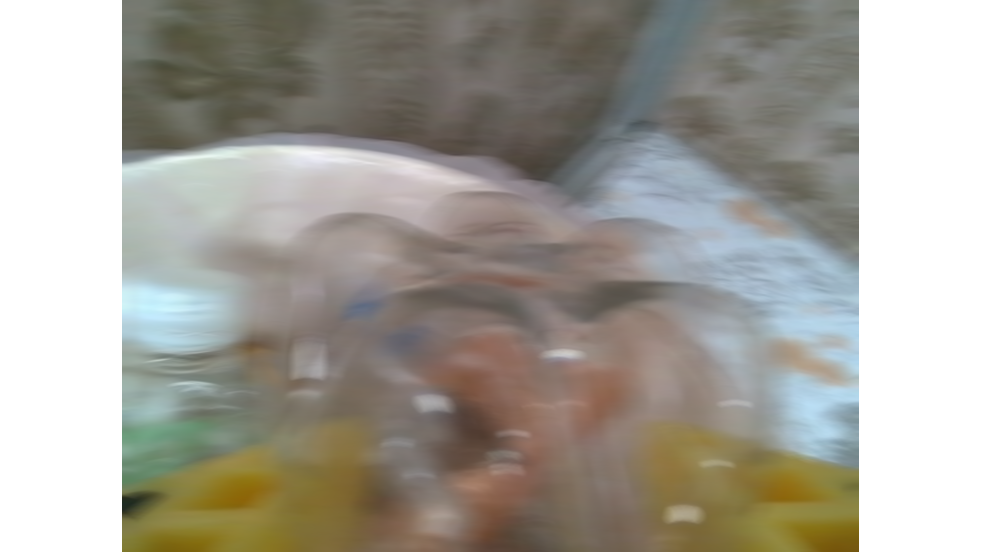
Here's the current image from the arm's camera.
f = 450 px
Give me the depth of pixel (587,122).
54.6 cm
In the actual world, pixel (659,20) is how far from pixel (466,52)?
32.6 cm
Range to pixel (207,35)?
15.6 cm
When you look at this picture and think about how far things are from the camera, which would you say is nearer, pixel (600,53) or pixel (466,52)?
pixel (466,52)
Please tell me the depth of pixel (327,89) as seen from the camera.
21.2 cm
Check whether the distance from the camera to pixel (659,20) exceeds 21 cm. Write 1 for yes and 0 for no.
1
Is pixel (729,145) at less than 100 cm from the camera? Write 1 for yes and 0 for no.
1
